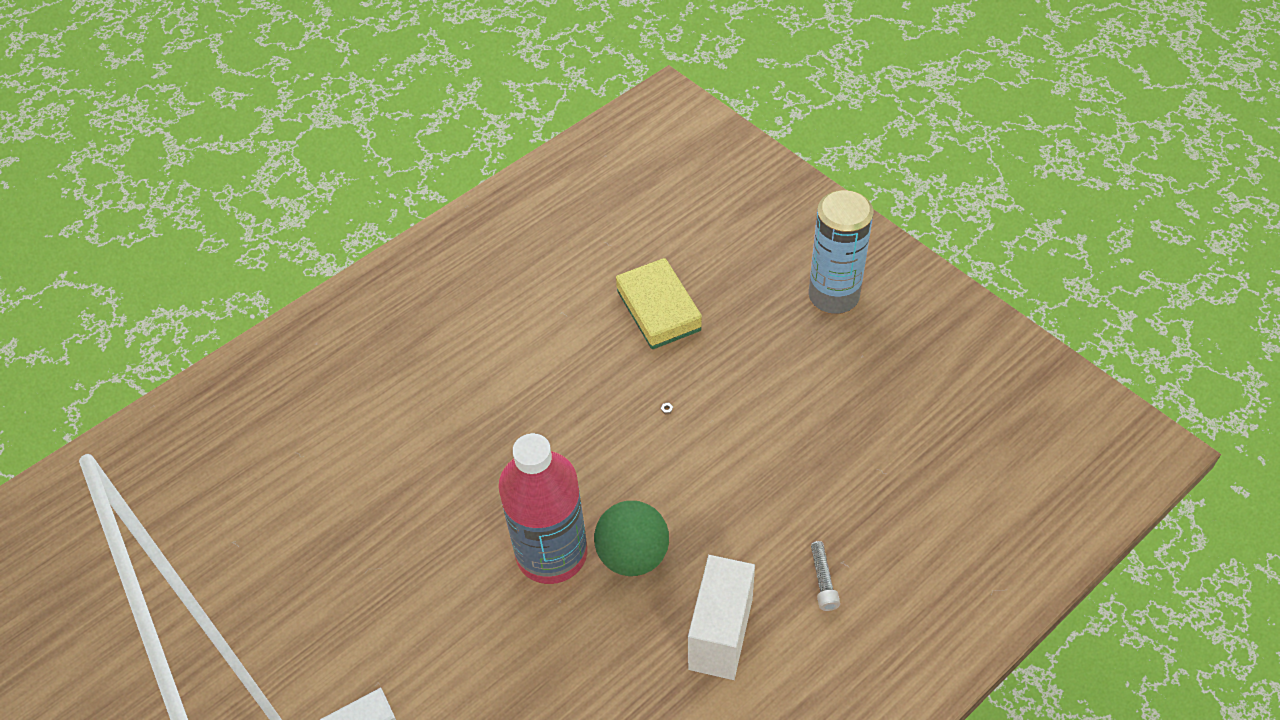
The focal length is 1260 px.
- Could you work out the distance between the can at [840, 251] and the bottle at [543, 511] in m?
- 0.40 m
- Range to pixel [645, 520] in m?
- 1.09 m
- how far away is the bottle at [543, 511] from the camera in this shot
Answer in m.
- 1.03 m
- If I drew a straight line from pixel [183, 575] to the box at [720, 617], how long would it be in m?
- 0.50 m
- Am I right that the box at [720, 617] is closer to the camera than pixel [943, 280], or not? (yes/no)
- yes
